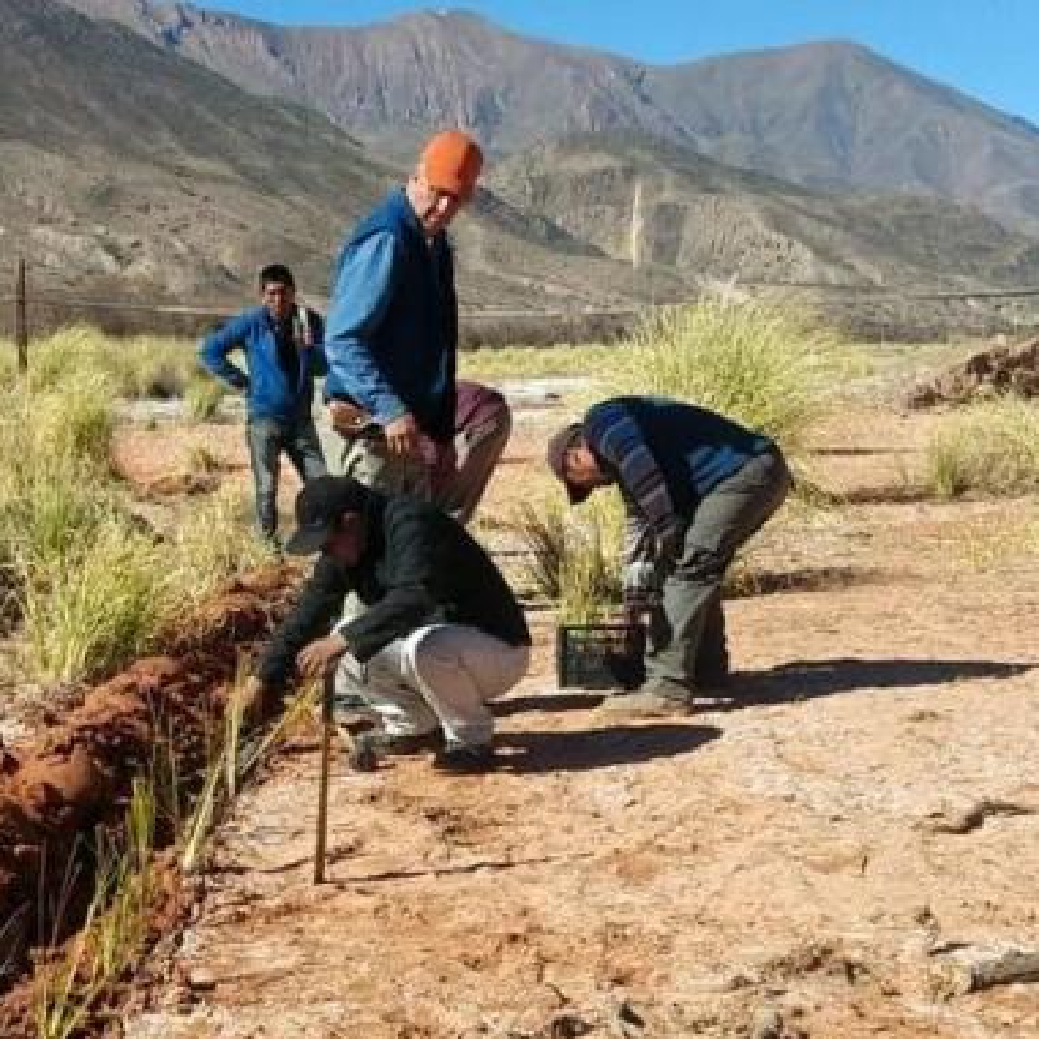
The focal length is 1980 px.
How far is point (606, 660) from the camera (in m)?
6.668
